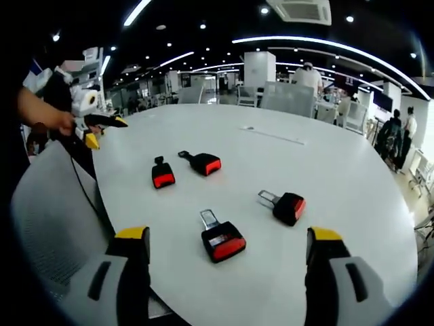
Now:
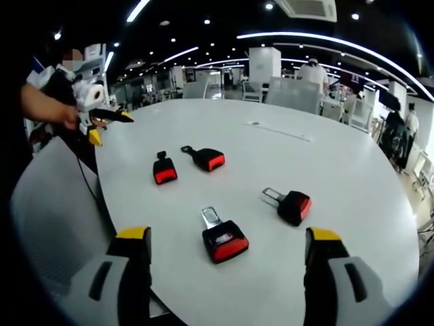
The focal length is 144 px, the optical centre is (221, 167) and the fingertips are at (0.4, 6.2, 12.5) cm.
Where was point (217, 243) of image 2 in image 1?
[216, 243]
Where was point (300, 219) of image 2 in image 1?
[294, 219]
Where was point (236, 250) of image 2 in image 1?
[234, 250]
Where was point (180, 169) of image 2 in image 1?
[177, 173]
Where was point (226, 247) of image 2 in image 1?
[224, 247]
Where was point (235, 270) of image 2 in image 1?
[234, 269]
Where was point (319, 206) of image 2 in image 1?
[312, 207]
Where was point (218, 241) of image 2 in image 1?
[217, 241]
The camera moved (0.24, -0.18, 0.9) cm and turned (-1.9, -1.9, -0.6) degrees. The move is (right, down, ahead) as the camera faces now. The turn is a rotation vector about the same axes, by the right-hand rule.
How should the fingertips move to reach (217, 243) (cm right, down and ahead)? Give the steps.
Same point in image 1: (216, 243)
Lens distortion: small
Without the rotation = (216, 243) rotated by (1.9, 1.9, 0.6) degrees = (220, 237)
Parallax in y = 237 - 243 = -6 px, too small to triangulate
Depth by eye ≈ 15.3 cm
Right of the camera ≈ -0.5 cm
Down from the camera ≈ 9.0 cm
Offset = (right, down, depth) - fingertips = (-0.5, 9.0, 15.3) - (0.4, 6.2, 12.5) = (-0.9, 2.8, 2.8) cm
Between the fingers? no
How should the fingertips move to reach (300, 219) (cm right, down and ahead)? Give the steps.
Same point in image 1: (294, 219)
Lens distortion: too large to triangulate
Depth by eye ≈ 17.9 cm
Right of the camera ≈ 11.5 cm
Down from the camera ≈ 7.7 cm
Offset = (right, down, depth) - fingertips = (11.5, 7.7, 17.9) - (0.4, 6.2, 12.5) = (11.1, 1.5, 5.4) cm
Between the fingers? no
